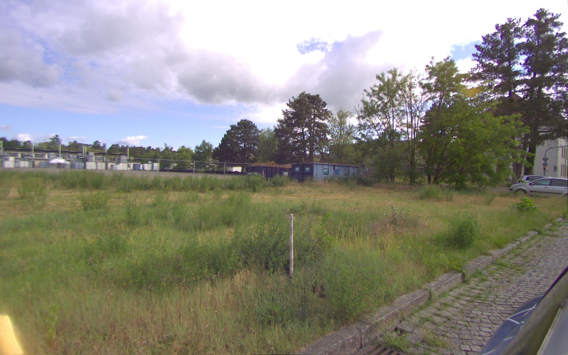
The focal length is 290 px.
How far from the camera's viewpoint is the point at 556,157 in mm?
54793

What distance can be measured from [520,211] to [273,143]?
67.1 m

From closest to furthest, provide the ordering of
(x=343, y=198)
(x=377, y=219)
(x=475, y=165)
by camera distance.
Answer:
1. (x=377, y=219)
2. (x=343, y=198)
3. (x=475, y=165)

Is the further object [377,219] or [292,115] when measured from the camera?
[292,115]

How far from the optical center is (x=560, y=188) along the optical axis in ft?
61.1

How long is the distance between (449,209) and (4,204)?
15524 millimetres

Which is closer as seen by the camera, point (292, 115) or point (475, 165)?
point (475, 165)

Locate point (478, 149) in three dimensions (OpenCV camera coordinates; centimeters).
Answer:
(1509, -182, 2231)

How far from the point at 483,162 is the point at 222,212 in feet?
62.2

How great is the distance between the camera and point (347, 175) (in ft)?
79.3

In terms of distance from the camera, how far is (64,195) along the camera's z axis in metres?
11.8

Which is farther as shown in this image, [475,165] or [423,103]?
[423,103]

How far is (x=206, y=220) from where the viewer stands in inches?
246

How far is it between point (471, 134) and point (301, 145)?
126 ft

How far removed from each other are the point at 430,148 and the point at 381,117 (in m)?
6.14

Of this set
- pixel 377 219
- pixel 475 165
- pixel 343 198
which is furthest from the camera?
pixel 475 165

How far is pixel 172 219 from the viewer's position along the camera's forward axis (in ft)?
23.3

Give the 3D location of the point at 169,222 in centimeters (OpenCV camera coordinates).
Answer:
(-255, 107, 679)

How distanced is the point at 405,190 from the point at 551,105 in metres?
30.5

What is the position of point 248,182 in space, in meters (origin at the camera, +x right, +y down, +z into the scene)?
(-1.93, 0.51, 17.70)

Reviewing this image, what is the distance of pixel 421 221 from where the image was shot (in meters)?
7.10

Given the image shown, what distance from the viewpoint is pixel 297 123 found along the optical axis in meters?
64.4

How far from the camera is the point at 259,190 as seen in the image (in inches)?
649
